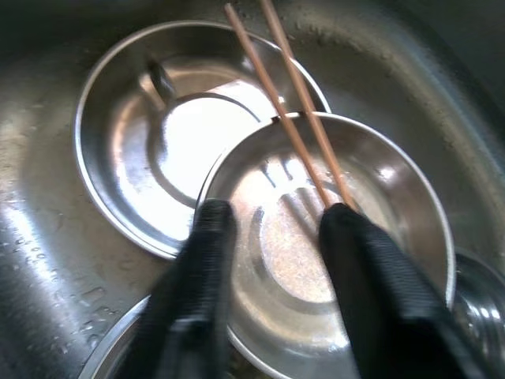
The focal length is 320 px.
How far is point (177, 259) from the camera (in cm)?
7.2
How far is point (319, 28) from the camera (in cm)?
29.4
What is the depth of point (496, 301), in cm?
25.9
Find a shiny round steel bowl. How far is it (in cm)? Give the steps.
Pixel: (146, 157)
Endpoints: (100, 210), (229, 27)
Span in pixels = √((229 - 100)² + (210 - 27)²) = 224 px
Real span ≈ 16.5 cm
Distance = focal length · real span / span in pixels = 320 · 16.5 / 224 = 23.6 cm
